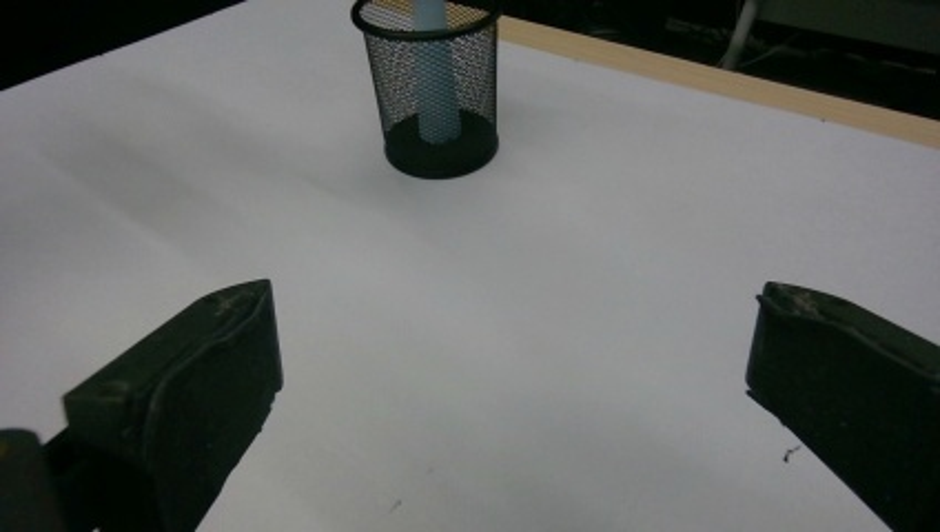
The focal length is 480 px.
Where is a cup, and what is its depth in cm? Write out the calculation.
Location: (433, 89)
Opposite edges: (375, 89), (495, 89)
Size in the image = 495 - 375 = 120 px
Actual size ≈ 7.4 cm
Depth = focal length × actual size / size in the image = 480 × 7.4 / 120 = 29.6 cm
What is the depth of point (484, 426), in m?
0.21
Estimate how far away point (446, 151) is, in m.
0.31
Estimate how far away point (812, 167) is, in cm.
31.9
